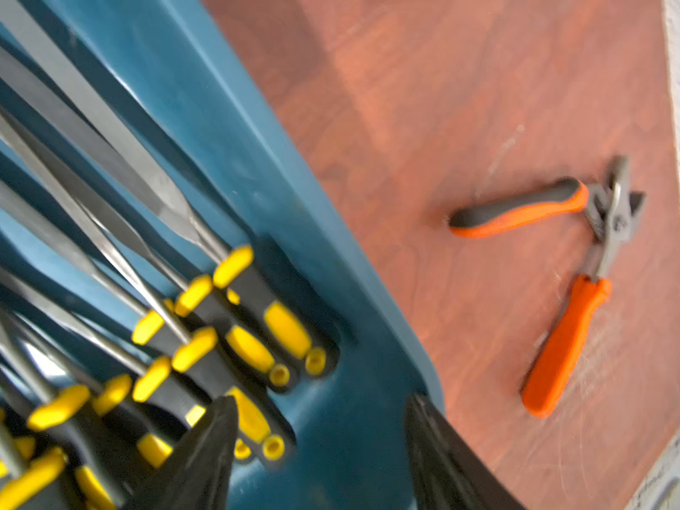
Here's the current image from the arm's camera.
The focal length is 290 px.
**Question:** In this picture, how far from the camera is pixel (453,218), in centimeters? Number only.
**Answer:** 16.3

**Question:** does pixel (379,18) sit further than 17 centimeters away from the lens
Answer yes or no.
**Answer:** No.

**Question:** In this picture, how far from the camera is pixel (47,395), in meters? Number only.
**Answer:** 0.089

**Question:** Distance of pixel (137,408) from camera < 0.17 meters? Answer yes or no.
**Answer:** Yes.

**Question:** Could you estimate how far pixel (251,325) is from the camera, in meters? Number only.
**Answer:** 0.118

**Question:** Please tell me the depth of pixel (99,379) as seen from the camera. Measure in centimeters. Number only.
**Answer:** 10.4

